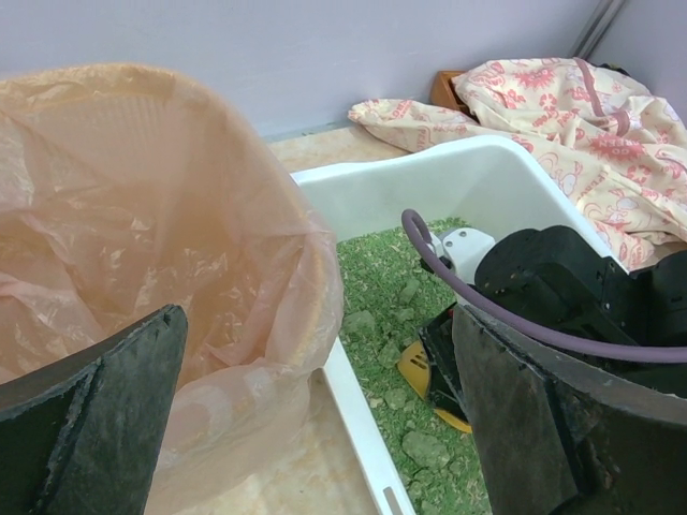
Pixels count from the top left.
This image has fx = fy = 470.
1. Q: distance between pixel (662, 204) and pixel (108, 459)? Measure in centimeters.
69.6 cm
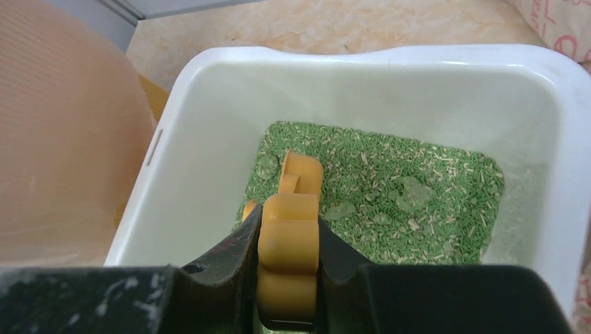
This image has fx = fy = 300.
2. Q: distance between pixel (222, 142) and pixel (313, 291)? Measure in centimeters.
26.9 cm
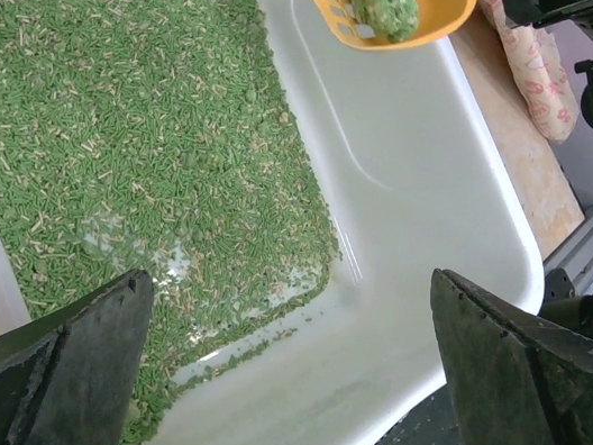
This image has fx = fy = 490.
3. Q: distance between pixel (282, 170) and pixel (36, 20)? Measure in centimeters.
20.5 cm
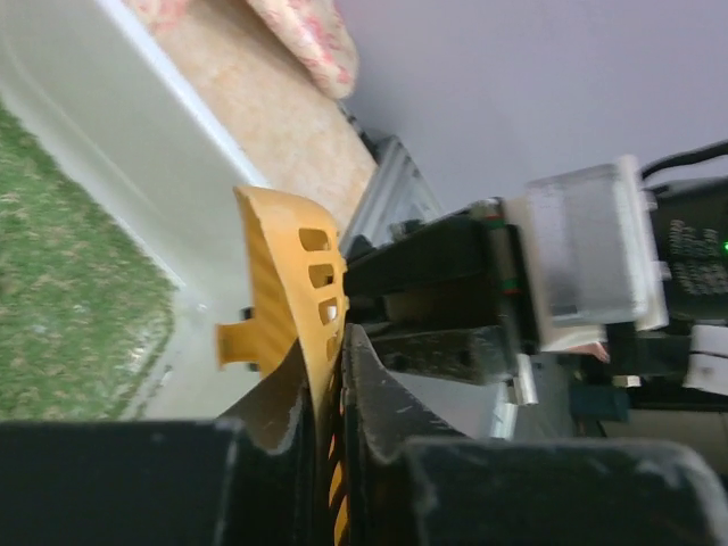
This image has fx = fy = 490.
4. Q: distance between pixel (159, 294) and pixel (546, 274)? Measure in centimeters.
38.1 cm
